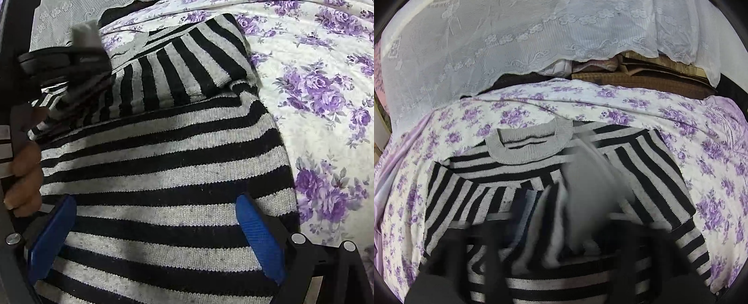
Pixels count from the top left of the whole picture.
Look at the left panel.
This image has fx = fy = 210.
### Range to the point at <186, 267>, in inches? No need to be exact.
About 4 inches

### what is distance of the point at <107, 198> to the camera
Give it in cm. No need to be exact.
About 15 centimeters

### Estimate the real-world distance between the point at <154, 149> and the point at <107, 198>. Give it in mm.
About 56 millimeters

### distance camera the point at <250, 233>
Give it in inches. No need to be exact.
About 4 inches

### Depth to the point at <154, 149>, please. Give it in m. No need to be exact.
About 0.17 meters

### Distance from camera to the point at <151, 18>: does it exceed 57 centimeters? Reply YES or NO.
NO

